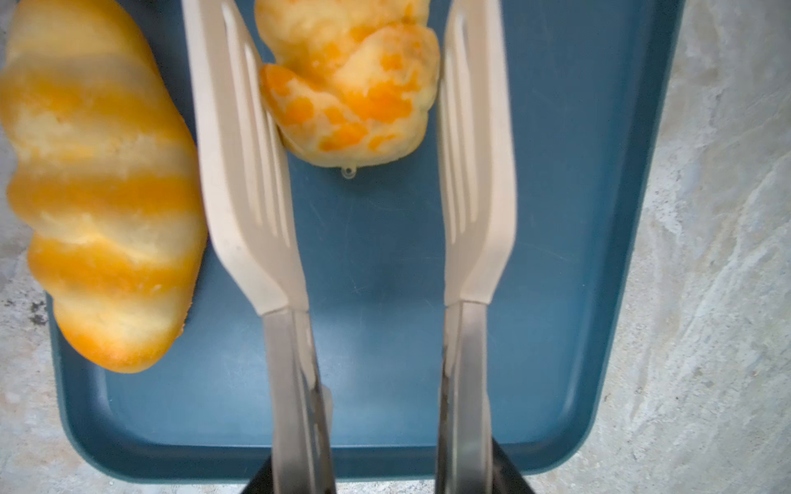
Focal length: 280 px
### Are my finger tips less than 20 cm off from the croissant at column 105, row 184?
Yes.

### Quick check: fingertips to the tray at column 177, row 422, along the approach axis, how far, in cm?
Around 3.4 cm forward.

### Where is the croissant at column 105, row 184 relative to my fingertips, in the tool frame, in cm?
You'd move 9.0 cm to the left, 6.9 cm up and 3.3 cm forward.

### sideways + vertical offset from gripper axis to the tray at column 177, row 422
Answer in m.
The in-plane displacement from the gripper axis to the tray at column 177, row 422 amounts to 0.105 m to the left and 0.046 m down.

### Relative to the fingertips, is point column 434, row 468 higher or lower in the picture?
In the picture, point column 434, row 468 appears lower than the fingertips.

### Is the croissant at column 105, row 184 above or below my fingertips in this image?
In the image, the croissant at column 105, row 184 is above the fingertips.

